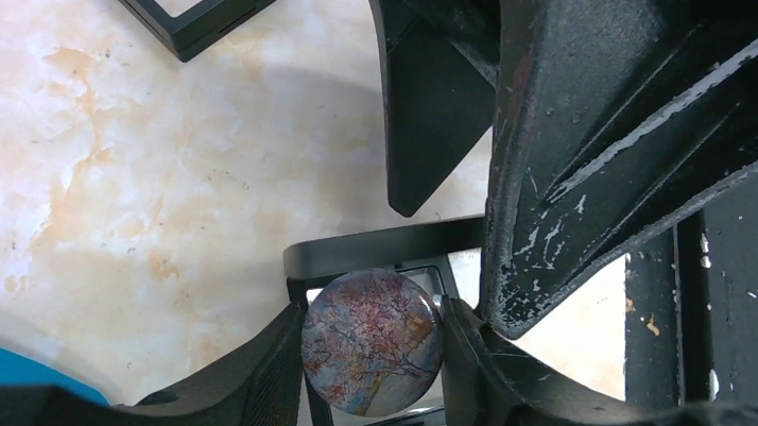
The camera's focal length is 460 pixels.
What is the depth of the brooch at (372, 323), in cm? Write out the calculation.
Physical size ≈ 4.3 cm
Opposite edges: (372, 269), (372, 416)
Size in pixels = 416 − 269 = 147 px
Depth = focal length × physical size ÷ size in pixels = 460 × 4.3 ÷ 147 = 13.5 cm
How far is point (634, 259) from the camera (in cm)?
23.5
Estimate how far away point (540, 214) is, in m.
0.099
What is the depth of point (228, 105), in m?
0.218
